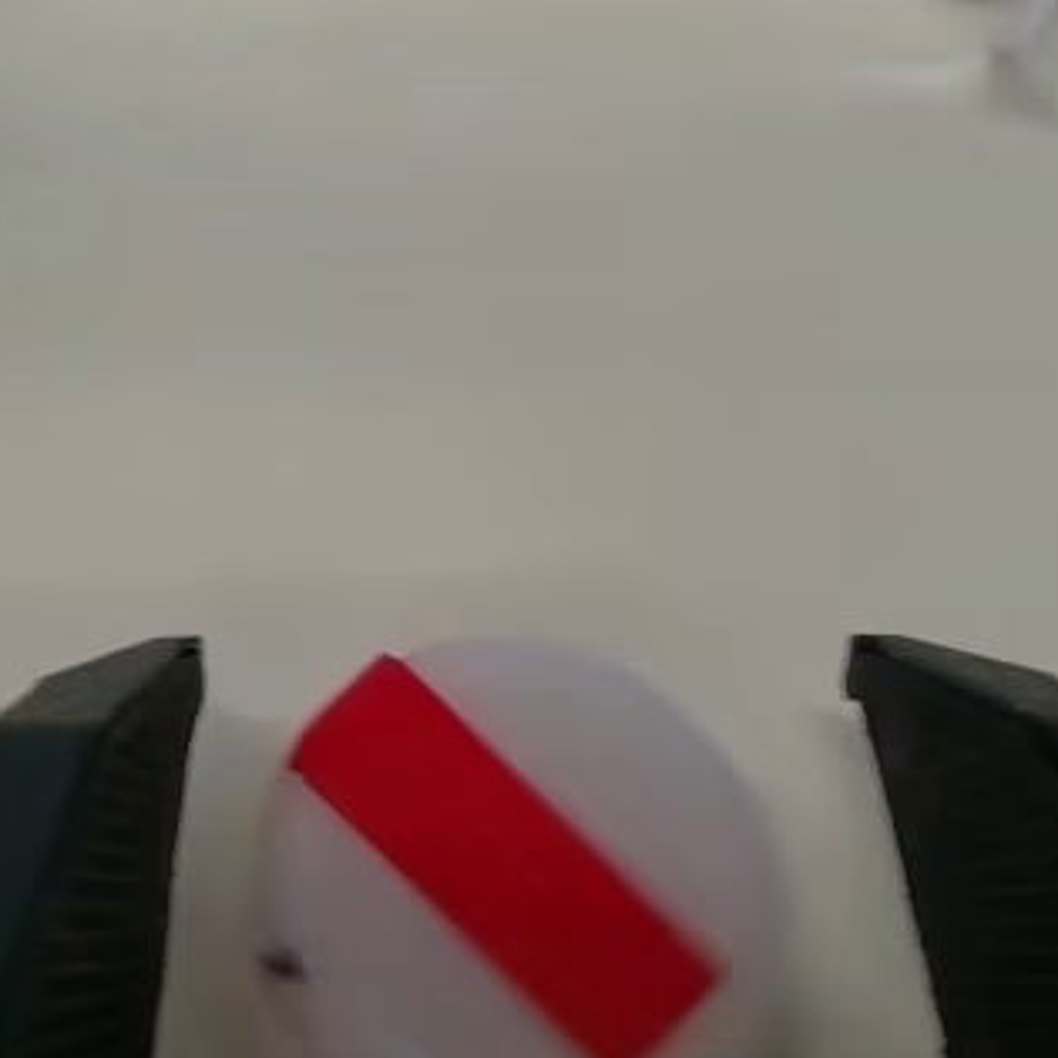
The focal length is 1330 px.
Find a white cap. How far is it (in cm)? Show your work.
Position in the image: (529, 921)
Edges: (260, 940), (784, 940)
Apparent span = 784 - 260 = 524 px
Real span ≈ 3.5 cm
Distance = focal length × real span / apparent span = 1330 × 3.5 / 524 = 8.9 cm
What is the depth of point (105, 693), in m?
0.082
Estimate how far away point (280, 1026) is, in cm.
8.8
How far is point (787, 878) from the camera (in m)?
0.096
